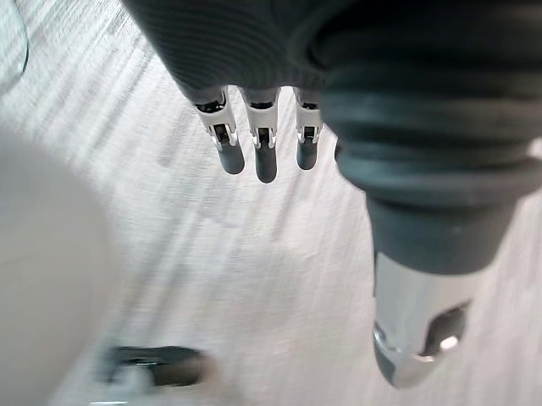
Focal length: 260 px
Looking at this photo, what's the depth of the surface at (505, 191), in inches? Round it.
2 in

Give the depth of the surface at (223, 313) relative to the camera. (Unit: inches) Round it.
21 in

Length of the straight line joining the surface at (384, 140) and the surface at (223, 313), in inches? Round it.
22 in

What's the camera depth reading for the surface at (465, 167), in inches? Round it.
2 in

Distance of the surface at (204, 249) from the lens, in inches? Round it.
21 in

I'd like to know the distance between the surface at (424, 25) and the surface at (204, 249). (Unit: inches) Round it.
21 in

